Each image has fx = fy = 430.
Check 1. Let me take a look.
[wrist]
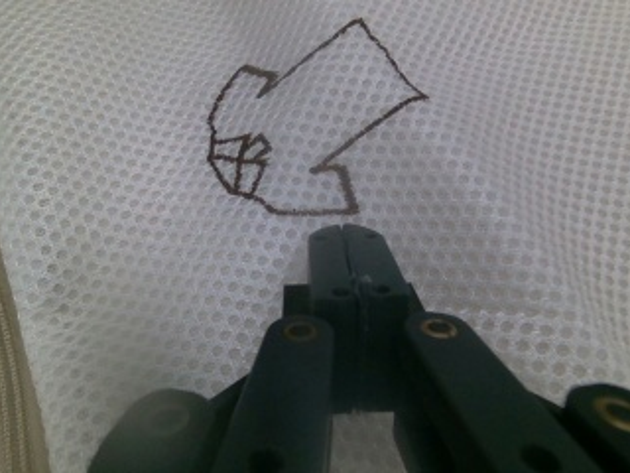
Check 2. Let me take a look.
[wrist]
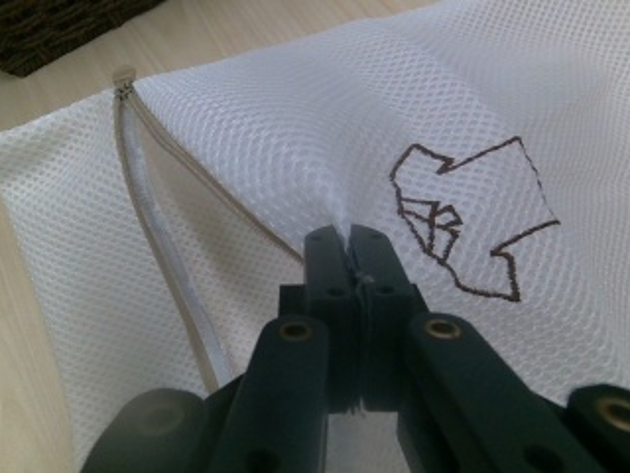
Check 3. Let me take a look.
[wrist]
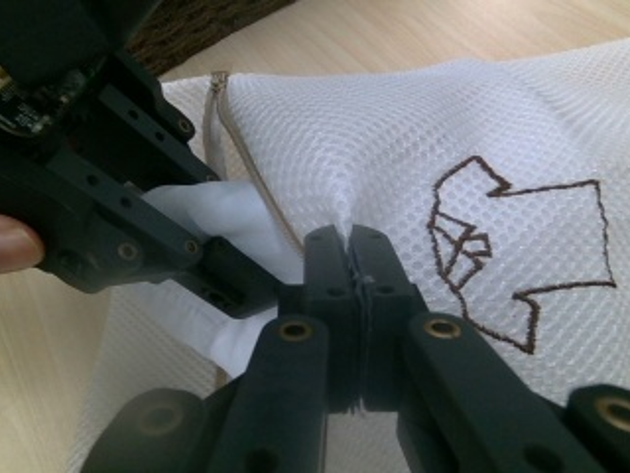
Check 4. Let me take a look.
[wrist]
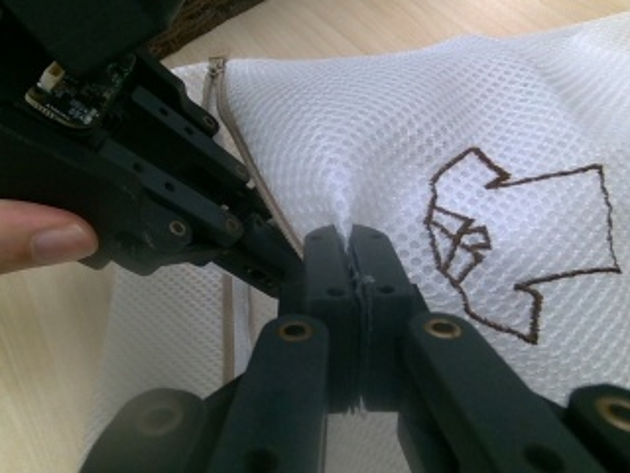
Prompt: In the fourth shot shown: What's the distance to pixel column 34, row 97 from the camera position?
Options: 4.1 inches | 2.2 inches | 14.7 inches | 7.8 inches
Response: 4.1 inches

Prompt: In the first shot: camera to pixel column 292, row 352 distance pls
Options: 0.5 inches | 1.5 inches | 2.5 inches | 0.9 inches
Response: 2.5 inches

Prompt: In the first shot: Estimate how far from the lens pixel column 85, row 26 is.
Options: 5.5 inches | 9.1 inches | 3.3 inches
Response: 5.5 inches

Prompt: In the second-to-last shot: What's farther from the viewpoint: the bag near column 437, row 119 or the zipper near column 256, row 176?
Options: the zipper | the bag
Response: the bag

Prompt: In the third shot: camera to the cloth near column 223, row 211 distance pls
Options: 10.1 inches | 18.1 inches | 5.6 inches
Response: 5.6 inches

